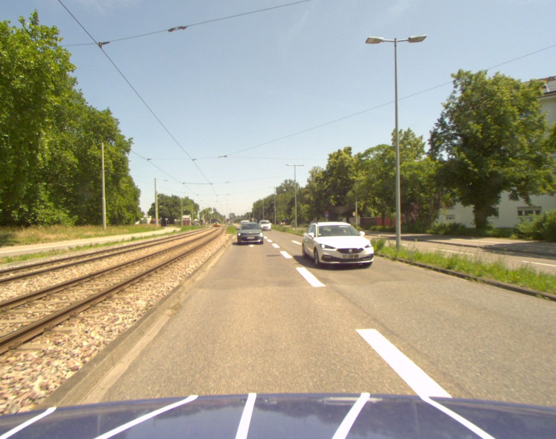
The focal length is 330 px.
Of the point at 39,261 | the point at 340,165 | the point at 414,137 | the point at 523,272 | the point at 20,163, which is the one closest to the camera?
the point at 523,272

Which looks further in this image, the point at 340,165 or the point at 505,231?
the point at 340,165

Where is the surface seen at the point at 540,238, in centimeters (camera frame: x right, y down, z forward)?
(1423, 108, 1958)

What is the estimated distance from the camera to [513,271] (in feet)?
25.6

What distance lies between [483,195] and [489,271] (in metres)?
23.0

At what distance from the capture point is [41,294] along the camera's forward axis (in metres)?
7.19

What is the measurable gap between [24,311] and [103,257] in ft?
33.4

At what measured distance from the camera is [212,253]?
16.6m

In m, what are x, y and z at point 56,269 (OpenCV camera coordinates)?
(-7.95, 1.79, 11.29)

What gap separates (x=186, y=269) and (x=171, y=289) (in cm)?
287

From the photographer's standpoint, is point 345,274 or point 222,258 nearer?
point 345,274

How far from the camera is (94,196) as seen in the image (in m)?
41.1

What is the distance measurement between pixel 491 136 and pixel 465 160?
2.44 meters

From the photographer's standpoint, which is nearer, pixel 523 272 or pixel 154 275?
pixel 523 272

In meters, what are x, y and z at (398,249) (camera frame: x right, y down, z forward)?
(4.24, 1.11, 12.42)

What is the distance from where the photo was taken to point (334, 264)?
10.8 meters

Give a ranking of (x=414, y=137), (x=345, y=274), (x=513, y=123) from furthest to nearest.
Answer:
(x=414, y=137), (x=513, y=123), (x=345, y=274)

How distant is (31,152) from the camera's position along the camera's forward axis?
23.3 m

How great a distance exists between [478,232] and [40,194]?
4134 centimetres

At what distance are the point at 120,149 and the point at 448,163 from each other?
3529cm

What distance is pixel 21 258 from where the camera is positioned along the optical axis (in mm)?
12352

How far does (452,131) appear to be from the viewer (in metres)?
28.8

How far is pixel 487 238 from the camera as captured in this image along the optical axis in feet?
69.7
